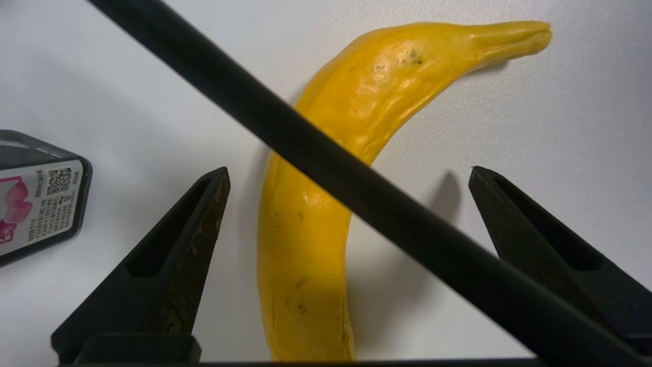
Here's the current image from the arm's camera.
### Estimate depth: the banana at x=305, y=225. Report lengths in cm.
Depth: 11.1 centimeters.

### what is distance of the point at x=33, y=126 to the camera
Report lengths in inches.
The camera is 6.1 inches from the point at x=33, y=126.

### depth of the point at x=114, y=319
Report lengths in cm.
Close to 6.3 centimeters.

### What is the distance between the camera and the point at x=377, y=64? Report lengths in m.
Close to 0.105 meters.

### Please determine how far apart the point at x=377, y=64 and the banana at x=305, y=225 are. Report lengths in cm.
It comes to 5.7 centimeters.

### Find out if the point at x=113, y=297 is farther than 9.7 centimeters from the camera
No.

